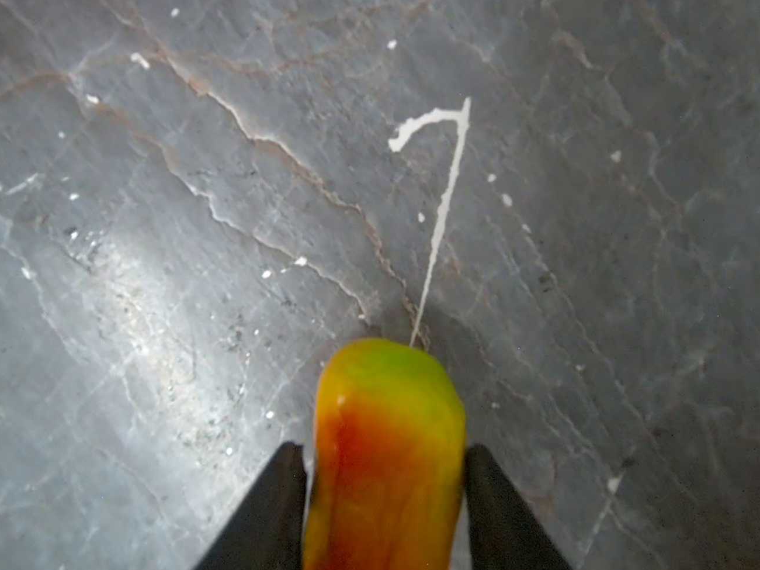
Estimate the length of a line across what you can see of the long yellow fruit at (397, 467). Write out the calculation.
Physical size ≈ 3.0 cm
Edge pixels: (316, 461), (462, 473)
Size in the image = sqrt((462 - 316)^2 + (473 - 461)^2) = 146 px
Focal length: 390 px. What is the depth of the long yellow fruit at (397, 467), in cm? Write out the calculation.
Depth = focal length * physical size / size in the image = 390 * 3.0 / 146 = 8.0 cm
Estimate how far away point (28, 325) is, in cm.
10.4
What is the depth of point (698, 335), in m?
0.118
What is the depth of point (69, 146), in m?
0.101
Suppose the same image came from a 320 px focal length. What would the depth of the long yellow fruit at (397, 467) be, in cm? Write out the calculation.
Depth = focal length * physical size / size in the image = 320 * 3.0 / 146 = 6.6 cm
